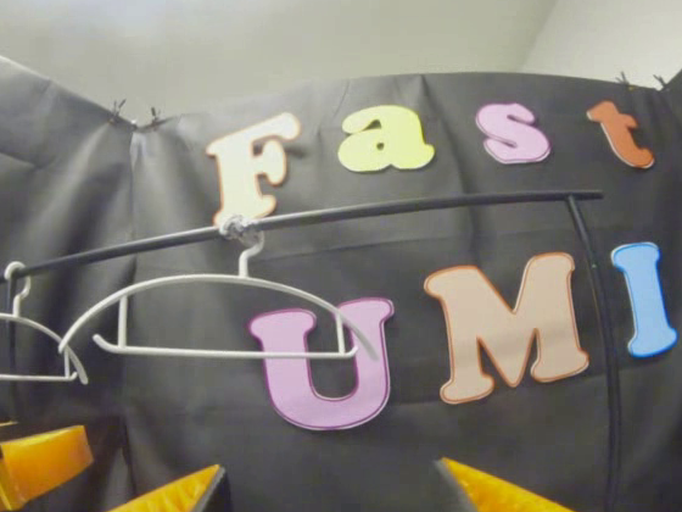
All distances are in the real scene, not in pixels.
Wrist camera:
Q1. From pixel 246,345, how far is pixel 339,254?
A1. 30.5 centimeters.

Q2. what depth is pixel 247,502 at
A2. 65.5 centimeters.

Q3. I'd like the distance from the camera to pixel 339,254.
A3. 85.3 centimeters.

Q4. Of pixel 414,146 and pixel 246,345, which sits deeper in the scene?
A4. Pixel 414,146.

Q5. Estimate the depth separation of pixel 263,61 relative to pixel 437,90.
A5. 70.0 centimeters.

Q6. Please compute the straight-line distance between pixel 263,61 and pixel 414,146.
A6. 128.7 centimeters.

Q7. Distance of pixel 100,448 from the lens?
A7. 61.8 centimeters.

